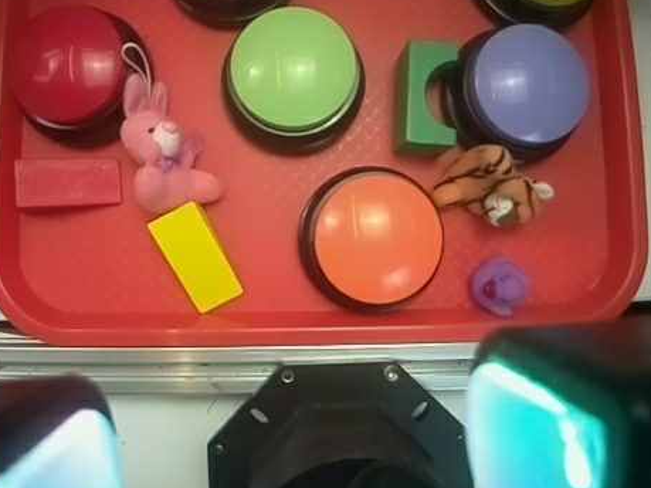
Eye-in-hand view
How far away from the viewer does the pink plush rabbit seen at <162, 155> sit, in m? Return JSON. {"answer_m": 0.247}
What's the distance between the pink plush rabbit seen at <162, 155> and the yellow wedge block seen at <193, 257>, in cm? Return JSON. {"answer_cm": 6.1}
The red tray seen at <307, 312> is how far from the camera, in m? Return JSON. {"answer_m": 0.286}
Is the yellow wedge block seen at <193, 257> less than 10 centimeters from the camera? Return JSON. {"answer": false}
